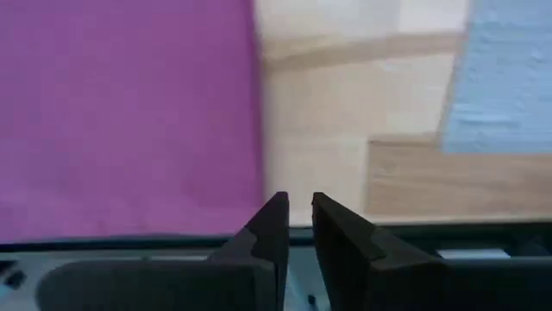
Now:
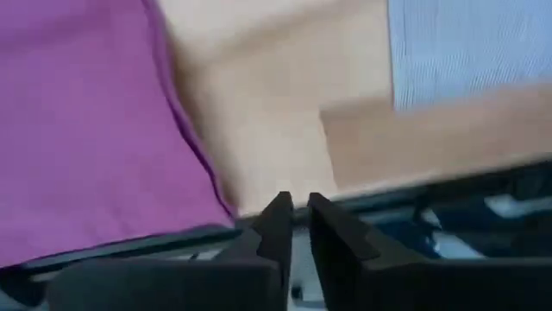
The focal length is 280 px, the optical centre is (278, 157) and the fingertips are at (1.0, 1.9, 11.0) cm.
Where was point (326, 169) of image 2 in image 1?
[360, 195]
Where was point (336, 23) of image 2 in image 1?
[411, 59]
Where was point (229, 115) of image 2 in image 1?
[279, 122]
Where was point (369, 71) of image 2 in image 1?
[426, 111]
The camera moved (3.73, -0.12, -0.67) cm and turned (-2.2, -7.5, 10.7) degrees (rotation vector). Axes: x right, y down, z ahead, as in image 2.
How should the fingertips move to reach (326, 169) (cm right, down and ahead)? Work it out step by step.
Match in image 1: (360, 195)
Lens distortion: small
Corrected for the turn = (360, 195) rotated by (2.2, 7.5, -10.7) degrees = (406, 166)
Parallax in x = 406 − 326 = 80 px
Pixels from centre = 406 − 278 = 128 px
Depth = (focal length × move right − pixels from centre × move ahead) / parallax = (280 × 3.73 − 128 × (-0.67)) / 80 = (1044.4 − (-85.76)) / 80 = 1130.16 / 80 = 14.1 cm
Right of the camera = (x − centre x) × depth / focal length = (326 − 278) × 14.1 / 280 = 2.4 cm
Down from the camera = (y − centre y) × depth / focal length = (169 − 157) × 14.1 / 280 = 0.6 cm
Offset = (right, down, depth) − fingertips = (2.4, 0.6, 14.1) − (1.0, 1.9, 11.0) = (1.4, -1.3, 3.1) cm
If I closed now, would that point be between the fingertips? no
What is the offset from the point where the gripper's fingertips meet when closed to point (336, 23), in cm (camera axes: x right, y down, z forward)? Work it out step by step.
Match in image 1: (411, 59)
Lens distortion: small
Corrected for the turn = (411, 59) rotated by (2.2, 7.5, -10.7) degrees = (438, 10)
Parallax in x = 438 − 336 = 102 px
Pixels from centre = 438 − 278 = 160 px
Depth = (focal length × move right − pixels from centre × move ahead) / parallax = (280 × 3.73 − 160 × (-0.67)) / 102 = (1044.4 − (-107.2)) / 102 = 1151.6 / 102 = 11.3 cm
Right of the camera = (x − centre x) × depth / focal length = (336 − 278) × 11.3 / 280 = 2.3 cm
Down from the camera = (y − centre y) × depth / focal length = (23 − 157) × 11.3 / 280 = -5.4 cm
Offset = (right, down, depth) − fingertips = (2.3, -5.4, 11.3) − (1.0, 1.9, 11.0) = (1.3, -7.3, 0.3) cm
If I closed now, would that point be between the fingertips? no
